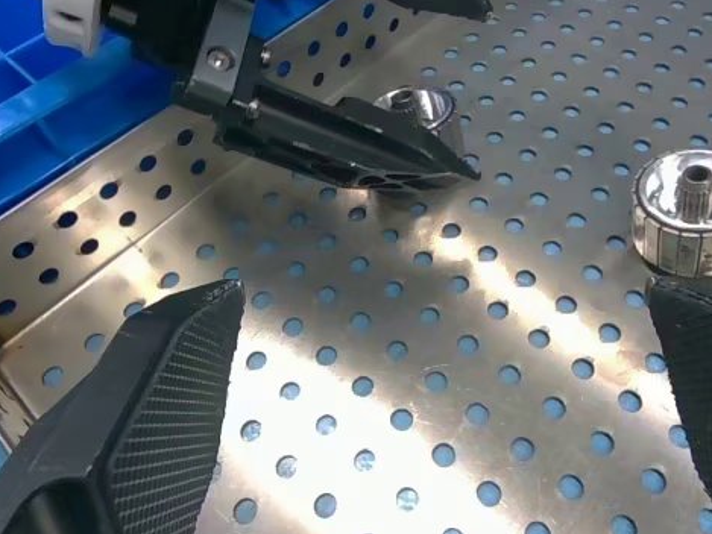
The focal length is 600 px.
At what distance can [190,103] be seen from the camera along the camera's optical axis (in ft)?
0.494

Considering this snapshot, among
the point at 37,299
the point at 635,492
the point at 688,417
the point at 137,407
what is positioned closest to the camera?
the point at 137,407

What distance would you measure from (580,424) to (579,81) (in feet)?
0.509

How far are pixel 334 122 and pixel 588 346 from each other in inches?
4.19

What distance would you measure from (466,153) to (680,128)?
8.9 centimetres

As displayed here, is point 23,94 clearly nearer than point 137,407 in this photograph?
No

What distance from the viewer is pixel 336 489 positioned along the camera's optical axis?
6.93 inches

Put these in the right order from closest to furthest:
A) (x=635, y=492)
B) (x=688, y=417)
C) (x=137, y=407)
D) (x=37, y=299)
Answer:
(x=137, y=407) → (x=688, y=417) → (x=635, y=492) → (x=37, y=299)

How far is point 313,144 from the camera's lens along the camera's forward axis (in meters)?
0.171

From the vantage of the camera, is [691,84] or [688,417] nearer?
[688,417]

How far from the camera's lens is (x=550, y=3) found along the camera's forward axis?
290mm

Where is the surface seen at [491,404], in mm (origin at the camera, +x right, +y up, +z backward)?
(41, -42, -184)

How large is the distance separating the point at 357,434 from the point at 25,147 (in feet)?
0.451

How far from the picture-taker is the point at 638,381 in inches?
7.18

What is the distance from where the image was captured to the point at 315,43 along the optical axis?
0.237m

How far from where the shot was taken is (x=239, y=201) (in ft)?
0.774

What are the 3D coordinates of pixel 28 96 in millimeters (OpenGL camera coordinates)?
(-102, 53, -185)

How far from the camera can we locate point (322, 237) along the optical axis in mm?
222

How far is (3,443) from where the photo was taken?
0.555ft

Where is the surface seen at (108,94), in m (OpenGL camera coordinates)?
(-0.083, 0.058, -0.200)

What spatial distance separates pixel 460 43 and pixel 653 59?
8.8cm
